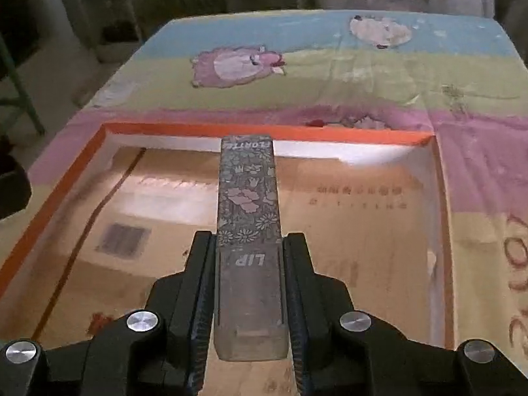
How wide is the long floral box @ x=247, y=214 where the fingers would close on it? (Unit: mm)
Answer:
Roughly 19 mm.
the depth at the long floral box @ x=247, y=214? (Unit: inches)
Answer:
The depth is 4.9 in.
